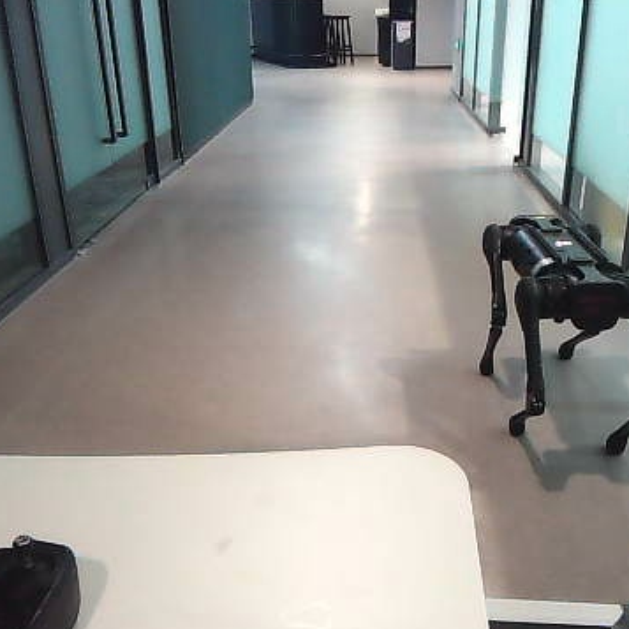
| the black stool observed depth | 748 cm |
